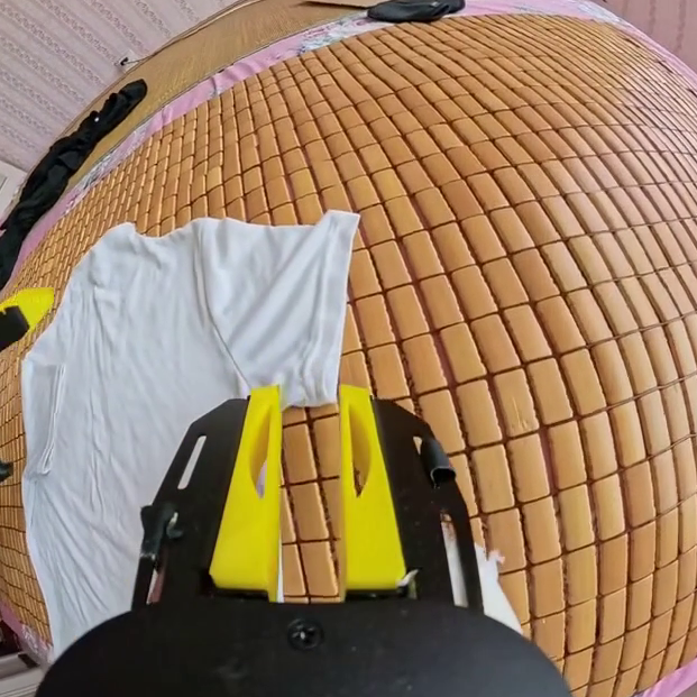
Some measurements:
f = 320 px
Comparing point (x=140, y=396) and point (x=186, y=171), the smaller distance from the camera belongs to point (x=140, y=396).
